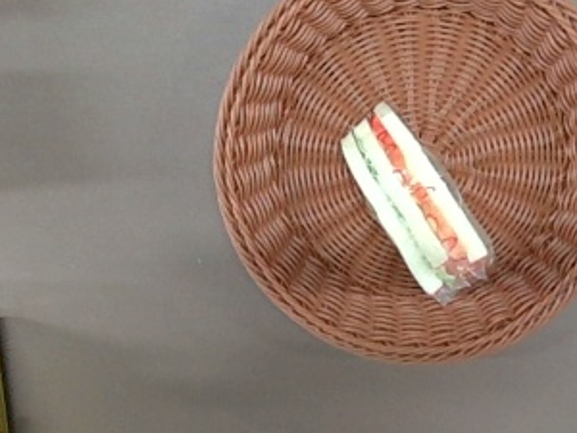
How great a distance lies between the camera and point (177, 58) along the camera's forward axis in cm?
59.3

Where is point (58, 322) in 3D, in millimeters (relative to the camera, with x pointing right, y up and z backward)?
(-190, -90, -647)

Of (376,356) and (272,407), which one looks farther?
(272,407)

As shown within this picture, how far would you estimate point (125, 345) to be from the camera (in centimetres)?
64.2

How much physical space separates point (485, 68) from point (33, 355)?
0.44 metres

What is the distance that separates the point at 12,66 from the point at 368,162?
286 mm

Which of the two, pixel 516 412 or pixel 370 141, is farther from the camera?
pixel 516 412

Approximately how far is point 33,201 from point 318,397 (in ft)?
0.92

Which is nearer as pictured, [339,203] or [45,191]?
[339,203]

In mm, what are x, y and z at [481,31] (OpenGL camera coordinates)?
(140, 133, -542)

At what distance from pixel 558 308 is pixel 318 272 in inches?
7.29

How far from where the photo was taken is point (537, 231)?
55.7 centimetres

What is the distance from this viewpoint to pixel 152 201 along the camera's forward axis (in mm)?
616

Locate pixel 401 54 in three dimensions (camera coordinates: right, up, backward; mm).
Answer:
(83, 117, -553)

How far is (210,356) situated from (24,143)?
0.22 meters

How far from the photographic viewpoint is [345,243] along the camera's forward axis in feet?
1.92

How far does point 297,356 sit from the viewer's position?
0.62 metres

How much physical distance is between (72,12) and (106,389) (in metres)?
0.30

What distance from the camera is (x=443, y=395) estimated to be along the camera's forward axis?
2.000ft

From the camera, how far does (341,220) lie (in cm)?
58.2

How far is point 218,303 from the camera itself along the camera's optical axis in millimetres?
623

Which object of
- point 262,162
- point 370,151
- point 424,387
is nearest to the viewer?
point 370,151

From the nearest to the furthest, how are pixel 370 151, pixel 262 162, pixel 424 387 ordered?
pixel 370 151 → pixel 262 162 → pixel 424 387
